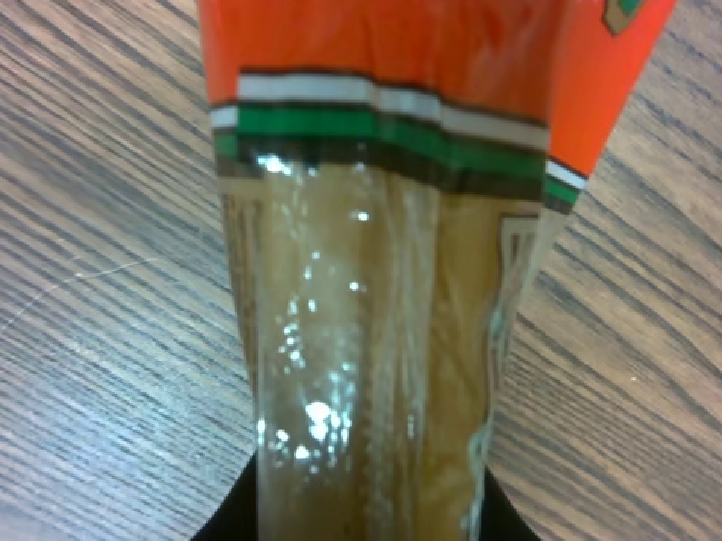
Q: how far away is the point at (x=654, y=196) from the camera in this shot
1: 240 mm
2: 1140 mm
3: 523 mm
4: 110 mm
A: 4
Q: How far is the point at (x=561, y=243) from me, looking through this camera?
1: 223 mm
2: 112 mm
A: 2
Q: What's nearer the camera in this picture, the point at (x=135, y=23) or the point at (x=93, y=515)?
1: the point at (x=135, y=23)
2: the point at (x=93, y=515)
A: 1
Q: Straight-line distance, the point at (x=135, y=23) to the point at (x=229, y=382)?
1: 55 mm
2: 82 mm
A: 2
